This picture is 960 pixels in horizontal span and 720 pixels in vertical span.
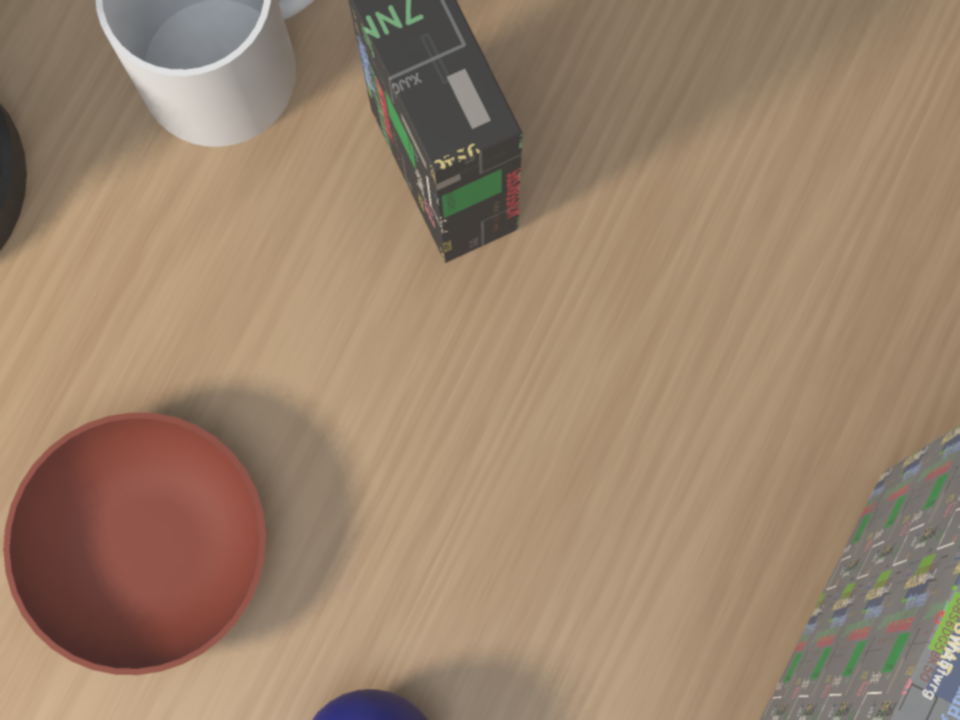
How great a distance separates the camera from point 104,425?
877mm

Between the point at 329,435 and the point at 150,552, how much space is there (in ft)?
0.348

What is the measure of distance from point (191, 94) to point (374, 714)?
1.000ft

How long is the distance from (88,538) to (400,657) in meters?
0.166

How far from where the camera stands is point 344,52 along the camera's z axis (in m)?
0.949

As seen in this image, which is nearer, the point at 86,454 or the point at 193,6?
the point at 86,454

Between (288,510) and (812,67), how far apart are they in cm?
35.7

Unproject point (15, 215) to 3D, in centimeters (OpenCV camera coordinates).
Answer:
(-23.8, -7.4, 92.2)

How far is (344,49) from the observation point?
949mm

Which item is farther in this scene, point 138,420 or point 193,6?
point 193,6

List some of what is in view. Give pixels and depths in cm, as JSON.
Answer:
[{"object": "box", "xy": [442, 119], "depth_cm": 77.3}]

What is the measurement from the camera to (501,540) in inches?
35.38

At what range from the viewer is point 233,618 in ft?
2.809

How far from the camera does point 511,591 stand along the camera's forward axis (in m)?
0.894

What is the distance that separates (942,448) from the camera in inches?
30.01

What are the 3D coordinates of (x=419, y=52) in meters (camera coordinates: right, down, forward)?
(-0.026, -0.133, 0.779)

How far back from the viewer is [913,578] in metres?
0.677
